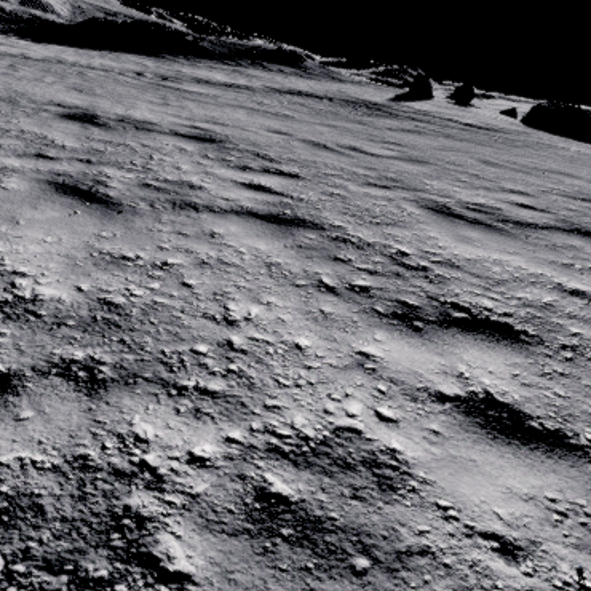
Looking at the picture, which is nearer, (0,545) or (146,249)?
(0,545)

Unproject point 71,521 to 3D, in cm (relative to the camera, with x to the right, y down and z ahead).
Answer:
(-67, 67, 159)

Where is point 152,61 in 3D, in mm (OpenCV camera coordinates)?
(-7422, -12306, 26762)

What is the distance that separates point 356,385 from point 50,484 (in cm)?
133

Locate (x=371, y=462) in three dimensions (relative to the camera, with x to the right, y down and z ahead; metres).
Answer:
(0.30, 0.64, 2.00)

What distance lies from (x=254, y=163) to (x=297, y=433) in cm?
555

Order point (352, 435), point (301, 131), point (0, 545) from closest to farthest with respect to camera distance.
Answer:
point (0, 545) < point (352, 435) < point (301, 131)

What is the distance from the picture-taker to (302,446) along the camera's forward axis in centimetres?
203

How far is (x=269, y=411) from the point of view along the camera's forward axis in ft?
7.20

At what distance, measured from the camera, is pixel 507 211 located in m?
6.81

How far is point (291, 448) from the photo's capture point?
2.01 meters

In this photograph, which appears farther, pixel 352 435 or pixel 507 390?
pixel 507 390

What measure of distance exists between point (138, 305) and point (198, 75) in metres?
22.4

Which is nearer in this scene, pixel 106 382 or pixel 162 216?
pixel 106 382

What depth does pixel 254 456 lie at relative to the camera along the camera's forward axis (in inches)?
76.5

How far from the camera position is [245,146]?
8.27 meters

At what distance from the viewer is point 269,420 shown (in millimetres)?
2136

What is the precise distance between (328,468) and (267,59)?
3846 cm

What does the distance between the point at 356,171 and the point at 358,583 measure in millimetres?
6905

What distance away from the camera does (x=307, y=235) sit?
448cm

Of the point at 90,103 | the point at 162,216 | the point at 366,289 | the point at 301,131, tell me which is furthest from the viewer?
the point at 301,131

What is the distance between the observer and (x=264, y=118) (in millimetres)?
12266

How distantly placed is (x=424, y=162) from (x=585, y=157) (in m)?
8.50
